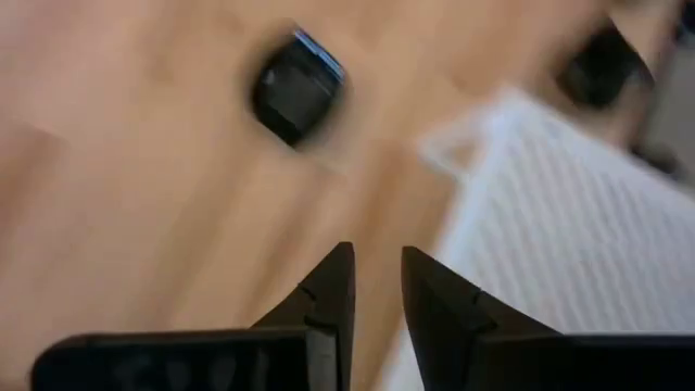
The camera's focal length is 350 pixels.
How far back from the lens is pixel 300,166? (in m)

0.330 metres, roughly.

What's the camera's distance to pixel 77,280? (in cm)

Around 28.8 centimetres.

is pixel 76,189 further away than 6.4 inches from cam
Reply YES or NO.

YES

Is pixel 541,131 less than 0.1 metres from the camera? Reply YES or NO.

NO

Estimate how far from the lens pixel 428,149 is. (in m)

0.357 metres.

